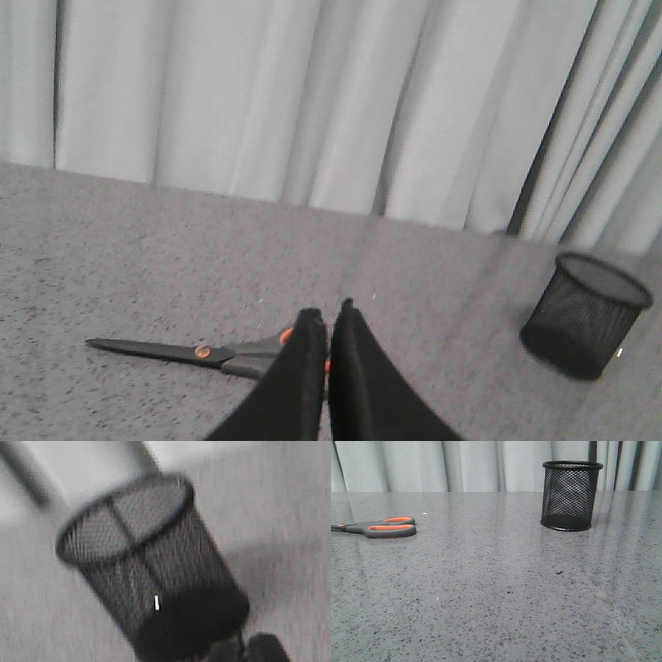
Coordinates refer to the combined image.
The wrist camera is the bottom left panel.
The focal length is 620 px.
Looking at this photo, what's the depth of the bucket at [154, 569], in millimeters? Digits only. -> 342
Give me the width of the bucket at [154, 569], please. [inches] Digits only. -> 2.9
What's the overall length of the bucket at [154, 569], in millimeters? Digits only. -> 119
